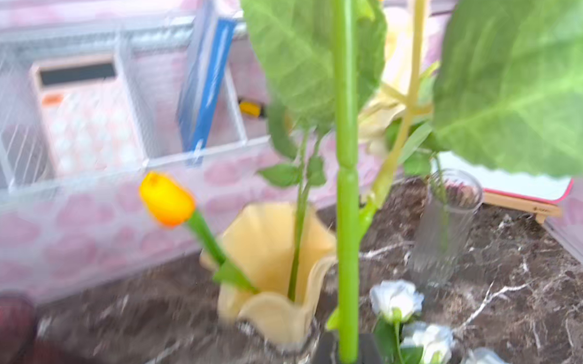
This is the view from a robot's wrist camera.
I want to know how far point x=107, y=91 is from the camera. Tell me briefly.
That's 414 mm.
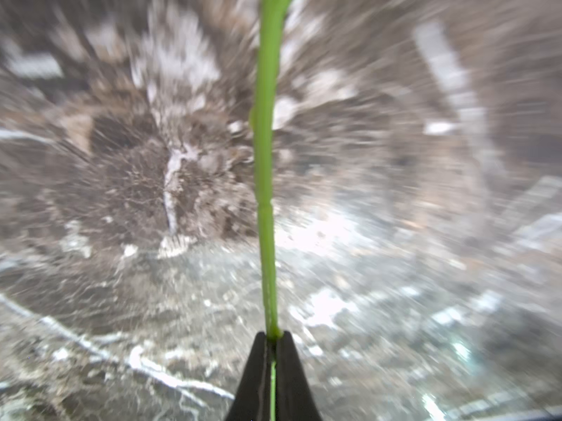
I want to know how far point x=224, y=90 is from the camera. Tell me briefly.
That's 97 mm.
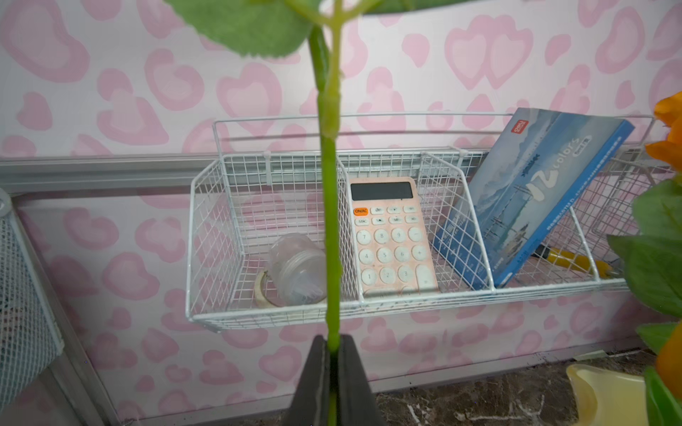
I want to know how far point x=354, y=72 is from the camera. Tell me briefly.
That's 291 mm.
